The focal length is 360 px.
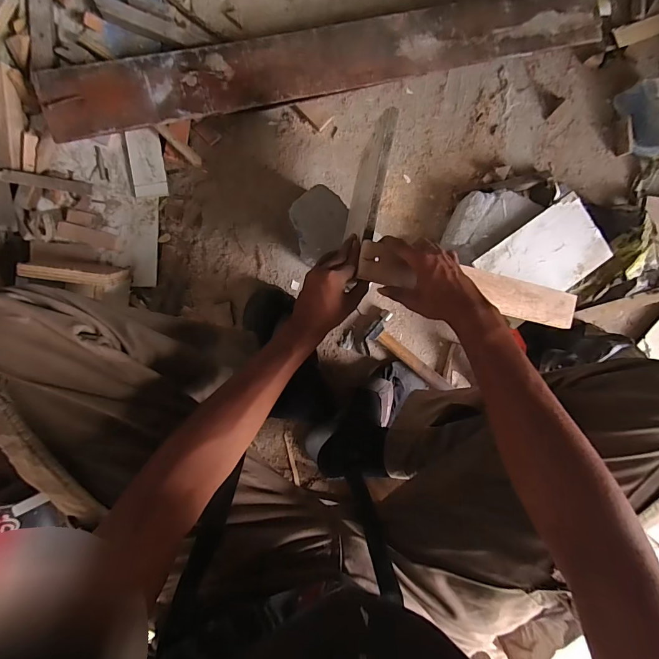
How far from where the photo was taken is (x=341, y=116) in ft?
2.29

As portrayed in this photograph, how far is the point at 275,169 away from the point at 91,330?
45.9 cm

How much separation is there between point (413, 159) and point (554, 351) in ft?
1.48

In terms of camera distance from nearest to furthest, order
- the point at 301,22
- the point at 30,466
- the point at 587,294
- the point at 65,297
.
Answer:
the point at 30,466 < the point at 65,297 < the point at 301,22 < the point at 587,294

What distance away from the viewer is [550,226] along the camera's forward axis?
2.257 feet

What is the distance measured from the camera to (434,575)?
0.40 metres

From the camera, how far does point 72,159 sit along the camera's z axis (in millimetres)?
626

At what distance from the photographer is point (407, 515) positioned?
0.44 m

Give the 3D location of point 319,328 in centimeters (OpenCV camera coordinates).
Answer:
(-1.3, -0.3, 46.4)

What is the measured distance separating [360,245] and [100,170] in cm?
50.5

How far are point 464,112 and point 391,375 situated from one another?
0.55m

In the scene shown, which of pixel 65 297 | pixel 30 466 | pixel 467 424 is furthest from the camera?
pixel 467 424

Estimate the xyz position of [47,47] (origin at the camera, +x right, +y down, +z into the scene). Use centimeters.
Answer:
(-49.1, -49.1, 59.5)

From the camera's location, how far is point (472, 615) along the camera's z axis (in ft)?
1.29

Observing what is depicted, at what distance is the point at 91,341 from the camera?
0.36 meters

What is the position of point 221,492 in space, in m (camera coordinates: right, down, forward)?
(-0.116, 0.172, 0.389)

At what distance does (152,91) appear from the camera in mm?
592

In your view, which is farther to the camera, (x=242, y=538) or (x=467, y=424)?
(x=467, y=424)

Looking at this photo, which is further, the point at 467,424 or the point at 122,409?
the point at 467,424

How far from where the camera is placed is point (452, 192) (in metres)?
0.74

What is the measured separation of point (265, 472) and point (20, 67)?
2.534 feet

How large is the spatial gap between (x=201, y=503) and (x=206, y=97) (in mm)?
630
